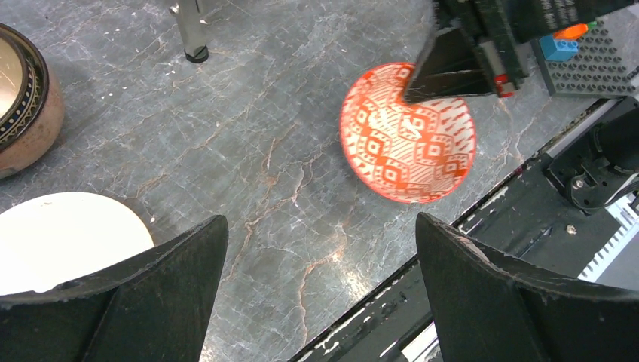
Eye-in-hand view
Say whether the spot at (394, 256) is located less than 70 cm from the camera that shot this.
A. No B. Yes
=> B
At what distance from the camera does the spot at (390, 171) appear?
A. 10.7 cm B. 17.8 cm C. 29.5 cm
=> C
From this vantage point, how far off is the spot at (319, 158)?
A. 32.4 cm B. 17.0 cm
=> A
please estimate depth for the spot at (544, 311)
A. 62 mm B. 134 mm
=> A
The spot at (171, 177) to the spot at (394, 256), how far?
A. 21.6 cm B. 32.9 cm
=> A
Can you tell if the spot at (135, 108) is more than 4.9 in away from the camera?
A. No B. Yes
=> B
